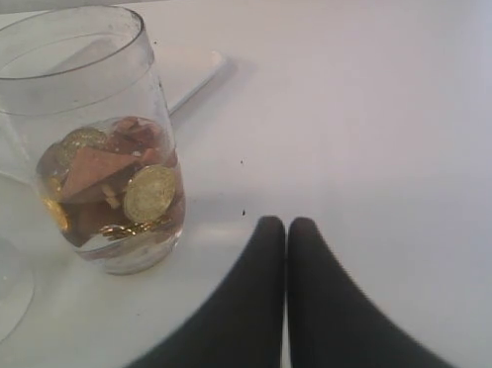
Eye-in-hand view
What's the distance between the gripper's fingertips and the cup at pixel (67, 78)? [cm] Leave out the unit. Answer: 15.5
